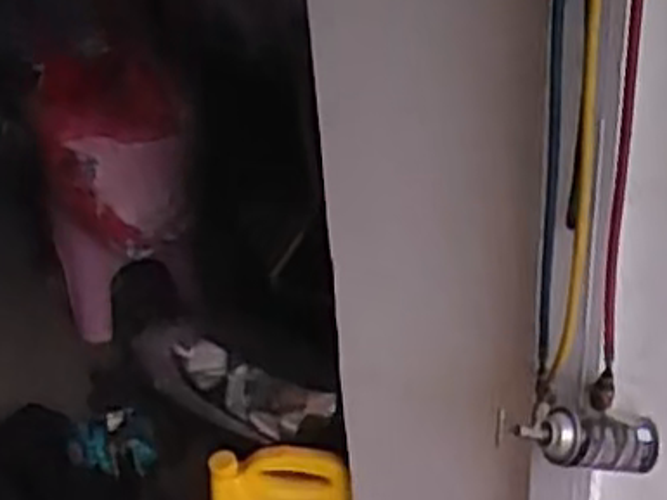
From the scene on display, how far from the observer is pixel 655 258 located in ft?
3.562

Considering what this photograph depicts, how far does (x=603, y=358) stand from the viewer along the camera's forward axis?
3.829ft

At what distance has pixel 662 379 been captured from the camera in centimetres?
118.2

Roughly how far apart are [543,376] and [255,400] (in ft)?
2.911

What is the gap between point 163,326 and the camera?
2.069 m

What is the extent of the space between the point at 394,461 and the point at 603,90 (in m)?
0.768

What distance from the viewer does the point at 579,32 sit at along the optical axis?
39.59 inches

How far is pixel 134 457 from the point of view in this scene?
188.3 cm

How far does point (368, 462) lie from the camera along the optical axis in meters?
1.623

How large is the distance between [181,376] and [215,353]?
0.294ft

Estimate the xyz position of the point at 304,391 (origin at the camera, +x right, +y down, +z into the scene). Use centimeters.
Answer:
(-4.7, 23.4, 183.9)

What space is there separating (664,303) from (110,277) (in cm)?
126.7

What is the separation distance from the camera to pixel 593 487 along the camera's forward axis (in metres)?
1.264

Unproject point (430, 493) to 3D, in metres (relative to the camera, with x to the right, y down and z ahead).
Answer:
(0.139, 0.347, 1.577)

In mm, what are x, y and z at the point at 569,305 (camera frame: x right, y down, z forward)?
(244, 58, 1138)

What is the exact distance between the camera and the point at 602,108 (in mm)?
1047
